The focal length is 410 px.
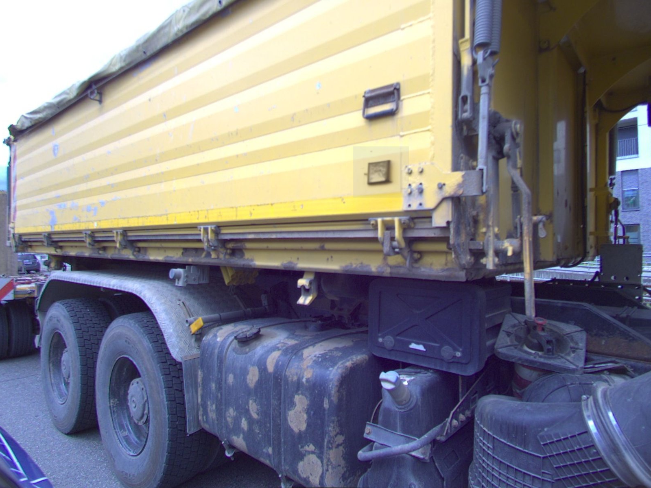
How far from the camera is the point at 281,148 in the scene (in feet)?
6.07

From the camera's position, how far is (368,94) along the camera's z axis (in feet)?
4.20

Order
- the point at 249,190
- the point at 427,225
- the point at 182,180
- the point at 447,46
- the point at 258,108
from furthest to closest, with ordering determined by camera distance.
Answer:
the point at 249,190 > the point at 182,180 > the point at 258,108 > the point at 427,225 > the point at 447,46

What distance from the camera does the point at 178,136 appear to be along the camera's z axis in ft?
5.43

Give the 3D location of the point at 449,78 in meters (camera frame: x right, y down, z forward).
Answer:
(0.34, -0.45, 1.12)

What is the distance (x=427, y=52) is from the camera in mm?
1111

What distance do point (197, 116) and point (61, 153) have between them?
210 cm

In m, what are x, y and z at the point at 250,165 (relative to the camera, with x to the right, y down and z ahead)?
(-0.34, -0.35, 1.86)

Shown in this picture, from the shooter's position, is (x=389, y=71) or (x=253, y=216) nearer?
(x=389, y=71)

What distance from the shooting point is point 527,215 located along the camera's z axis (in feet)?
3.36

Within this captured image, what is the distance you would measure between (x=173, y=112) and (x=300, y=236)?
754mm

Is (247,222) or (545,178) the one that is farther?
(247,222)

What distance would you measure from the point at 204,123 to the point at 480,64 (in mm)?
1026

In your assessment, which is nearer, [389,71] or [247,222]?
[389,71]

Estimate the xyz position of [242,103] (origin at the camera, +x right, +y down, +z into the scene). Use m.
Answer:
(-0.31, -0.51, 1.52)

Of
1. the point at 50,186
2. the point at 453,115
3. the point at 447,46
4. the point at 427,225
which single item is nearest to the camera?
the point at 447,46

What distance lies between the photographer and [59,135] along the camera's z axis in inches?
122

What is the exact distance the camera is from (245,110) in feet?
5.17

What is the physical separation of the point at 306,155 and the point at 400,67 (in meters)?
0.45

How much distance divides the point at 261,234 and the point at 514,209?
0.89 meters

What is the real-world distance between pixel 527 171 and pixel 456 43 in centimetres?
44

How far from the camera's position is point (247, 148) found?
1.91 m

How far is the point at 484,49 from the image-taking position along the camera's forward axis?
104 centimetres
